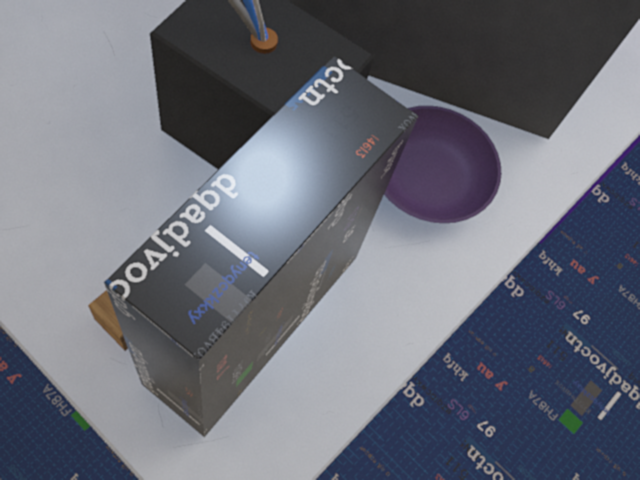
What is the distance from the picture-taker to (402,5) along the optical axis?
57.2cm

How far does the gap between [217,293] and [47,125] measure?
32.1 centimetres

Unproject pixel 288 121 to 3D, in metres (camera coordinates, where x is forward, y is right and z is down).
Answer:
(0.392, -0.016, -0.061)

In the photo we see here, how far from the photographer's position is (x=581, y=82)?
0.582 m

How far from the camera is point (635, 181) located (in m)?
1.754

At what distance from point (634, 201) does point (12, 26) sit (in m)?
1.472

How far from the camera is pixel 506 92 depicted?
61.8 cm

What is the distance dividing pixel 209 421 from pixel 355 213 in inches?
6.54

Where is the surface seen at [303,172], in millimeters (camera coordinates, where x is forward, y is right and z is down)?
(381, -8, -34)

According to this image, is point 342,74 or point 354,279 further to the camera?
point 354,279

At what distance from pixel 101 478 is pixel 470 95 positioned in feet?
3.388

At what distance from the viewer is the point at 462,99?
643 mm

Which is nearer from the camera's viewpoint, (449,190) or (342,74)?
(342,74)

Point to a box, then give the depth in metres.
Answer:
(258, 244), 0.362 metres

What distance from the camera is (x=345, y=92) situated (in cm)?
40.4

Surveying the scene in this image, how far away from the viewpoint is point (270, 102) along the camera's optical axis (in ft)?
1.596

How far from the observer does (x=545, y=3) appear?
1.730ft

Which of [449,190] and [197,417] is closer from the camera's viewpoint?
[197,417]
